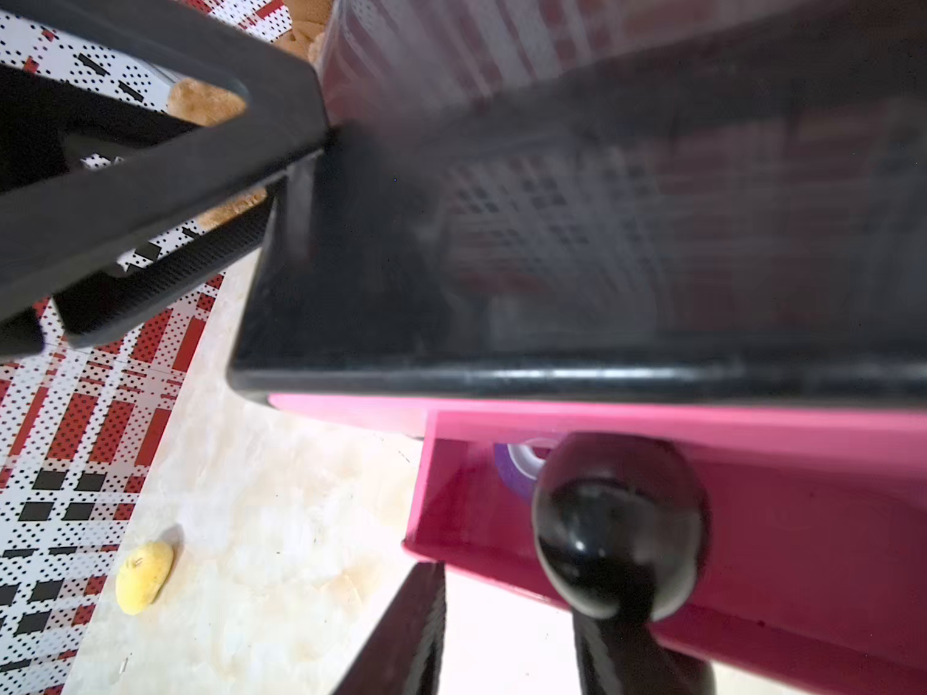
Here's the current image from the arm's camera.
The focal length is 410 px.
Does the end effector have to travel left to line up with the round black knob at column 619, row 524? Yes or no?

no

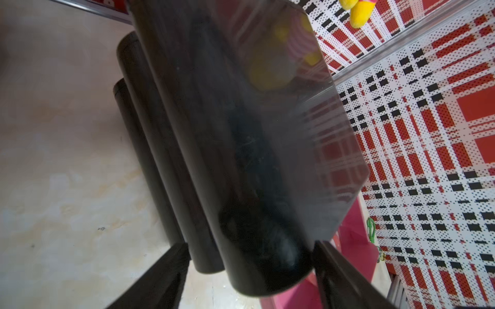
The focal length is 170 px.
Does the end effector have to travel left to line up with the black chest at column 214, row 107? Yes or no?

yes

